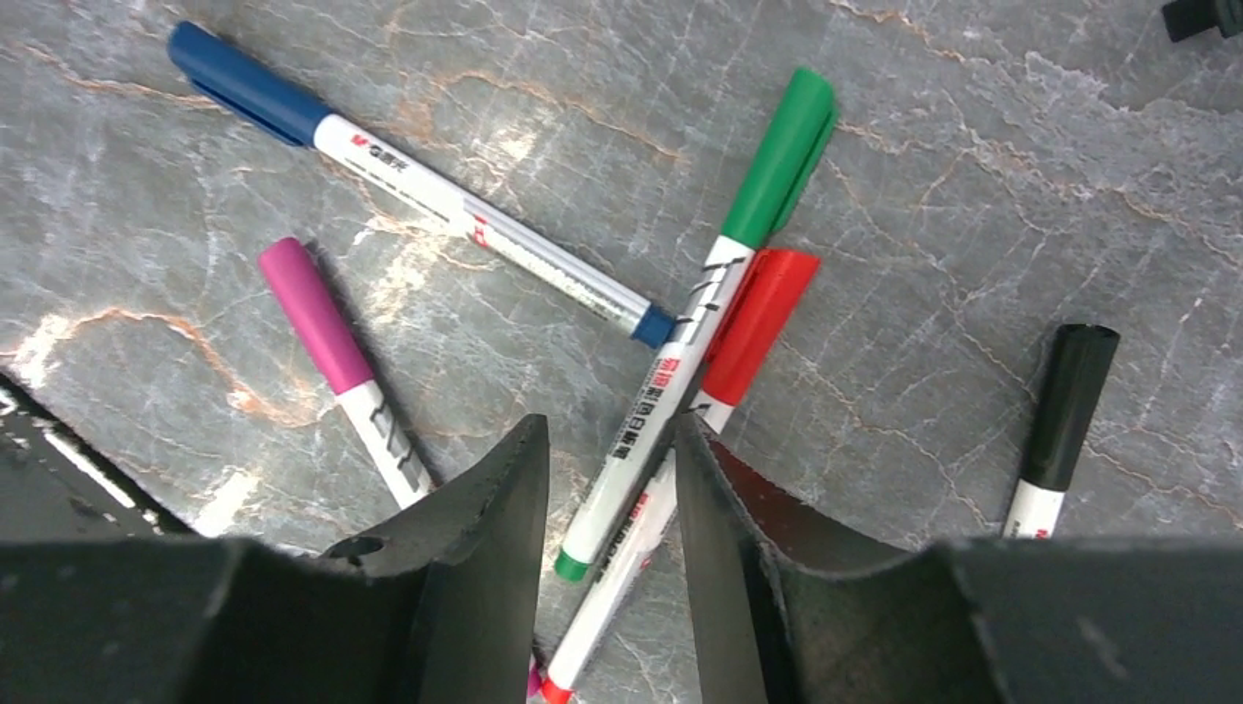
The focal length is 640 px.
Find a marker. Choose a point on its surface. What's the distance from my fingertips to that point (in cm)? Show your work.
Where the fingertips would meet: at (613, 427), depth: about 14.9 cm
Marker: at (226, 74), depth: about 15.4 cm
Ahead = object depth - fingertip depth = 15.4 - 14.9 = 0.5 cm
Right of the fingertips: about -9.5 cm
Down from the fingertips: about -8.6 cm
Distance = sqrt(ahead^2 + right^2 + down^2) = sqrt(0.5^2 + (-9.5)^2 + (-8.6)^2) = 12.8 cm
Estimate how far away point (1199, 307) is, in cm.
15.6
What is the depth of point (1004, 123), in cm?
15.2
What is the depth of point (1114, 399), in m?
0.162
